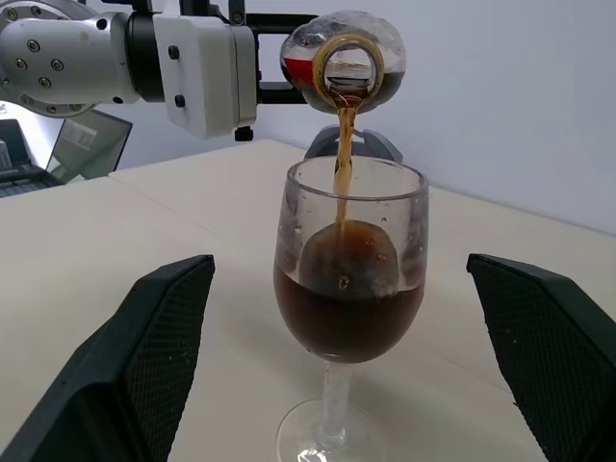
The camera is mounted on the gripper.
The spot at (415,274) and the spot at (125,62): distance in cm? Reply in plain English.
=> My estimate is 18.3 cm.
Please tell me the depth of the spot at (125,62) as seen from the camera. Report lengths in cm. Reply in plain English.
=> It's roughly 19.7 cm from the lens.
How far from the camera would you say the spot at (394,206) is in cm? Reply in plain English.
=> Looks like 14.2 cm.
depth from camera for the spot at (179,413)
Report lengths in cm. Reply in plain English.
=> Looks like 7.6 cm.
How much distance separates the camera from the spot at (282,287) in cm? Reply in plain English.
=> It's 16.7 cm away.
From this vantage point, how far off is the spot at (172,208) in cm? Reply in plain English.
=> 52.8 cm from the camera.
